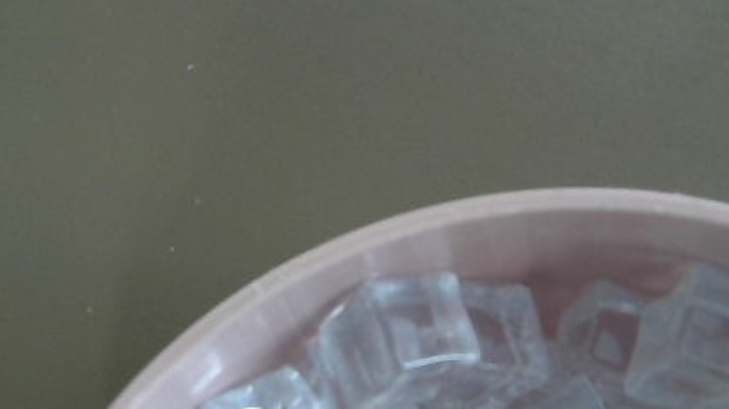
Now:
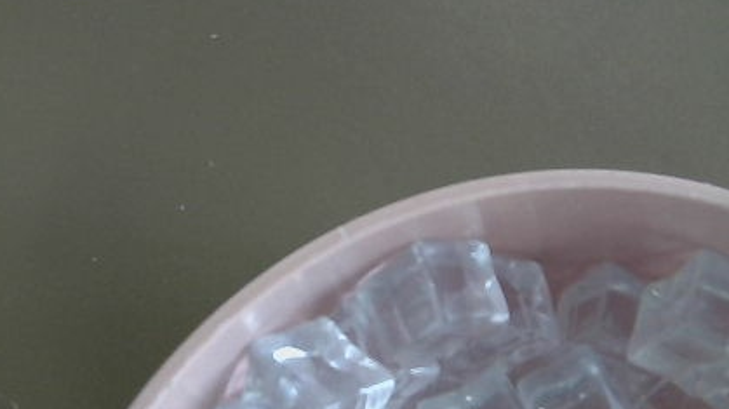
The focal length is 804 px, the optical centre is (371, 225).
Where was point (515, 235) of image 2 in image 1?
[493, 261]
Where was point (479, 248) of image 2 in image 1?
[449, 279]
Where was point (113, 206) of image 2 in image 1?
[105, 252]
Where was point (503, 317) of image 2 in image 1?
[477, 357]
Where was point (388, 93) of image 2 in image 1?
[377, 106]
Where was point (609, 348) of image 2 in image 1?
[612, 379]
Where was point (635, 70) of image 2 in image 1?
[649, 51]
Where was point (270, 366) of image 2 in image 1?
out of view
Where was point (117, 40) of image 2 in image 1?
[96, 82]
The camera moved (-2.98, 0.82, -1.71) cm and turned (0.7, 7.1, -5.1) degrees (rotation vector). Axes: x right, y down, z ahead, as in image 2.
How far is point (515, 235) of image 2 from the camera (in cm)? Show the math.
Match in image 1: (493, 261)
Lens distortion: small
Without the rotation = (493, 261) rotated by (-0.7, -7.1, 5.1) degrees = (389, 277)
Disparity in x = 389 - 515 = -126 px
Pixels from centre = 389 - 371 = 18 px
Depth = (focal length × move right - pixels from centre × move ahead) / disparity = (804 × (-2.98) - 18 × (-1.71)) / (-126) = (-2395.92 - (-30.78)) / (-126) = -2365.14 / (-126) = 18.8 cm
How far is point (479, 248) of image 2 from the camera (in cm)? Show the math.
Match in image 1: (449, 279)
Lens distortion: small
Without the rotation = (449, 279) rotated by (-0.7, -7.1, 5.1) degrees = (344, 291)
Disparity in x = 344 - 479 = -135 px
Pixels from centre = 344 - 371 = -27 px
Depth = (focal length × move right - pixels from centre × move ahead) / disparity = (804 × (-2.98) - (-27) × (-1.71)) / (-135) = (-2395.92 - 46.17) / (-135) = -2442.09 / (-135) = 18.1 cm
